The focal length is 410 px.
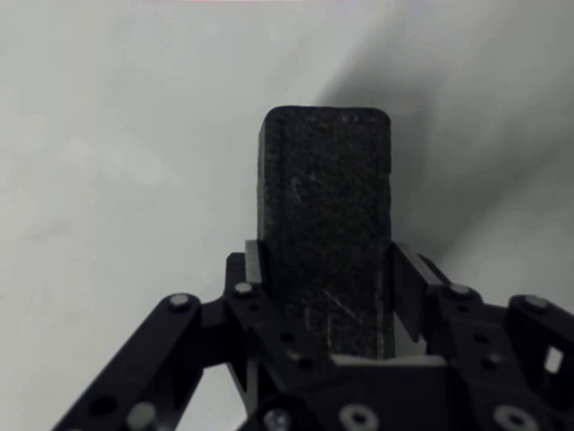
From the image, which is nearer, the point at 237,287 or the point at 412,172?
the point at 237,287

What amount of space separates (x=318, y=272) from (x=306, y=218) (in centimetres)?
2.1

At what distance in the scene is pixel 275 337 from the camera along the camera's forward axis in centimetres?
9.6

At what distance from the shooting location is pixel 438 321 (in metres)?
0.122

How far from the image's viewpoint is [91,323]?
20.6 centimetres

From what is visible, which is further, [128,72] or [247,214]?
[128,72]

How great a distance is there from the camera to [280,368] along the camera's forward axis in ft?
0.280

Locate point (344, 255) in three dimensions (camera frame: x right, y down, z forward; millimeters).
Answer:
(21, 15, 156)

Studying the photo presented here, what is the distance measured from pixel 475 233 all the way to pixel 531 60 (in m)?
0.089

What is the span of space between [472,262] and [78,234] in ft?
0.671

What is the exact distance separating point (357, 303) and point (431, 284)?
32 mm

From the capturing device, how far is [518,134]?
0.690 feet

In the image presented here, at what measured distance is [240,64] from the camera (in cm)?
23.0

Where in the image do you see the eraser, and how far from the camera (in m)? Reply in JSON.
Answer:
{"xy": [327, 179], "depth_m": 0.159}

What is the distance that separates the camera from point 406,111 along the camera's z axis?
21.5 centimetres

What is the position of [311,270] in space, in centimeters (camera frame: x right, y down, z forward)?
(0.9, 2.0, 15.5)

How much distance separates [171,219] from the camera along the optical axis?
21.4 cm

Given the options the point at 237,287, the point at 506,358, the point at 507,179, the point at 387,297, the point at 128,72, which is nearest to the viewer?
the point at 506,358
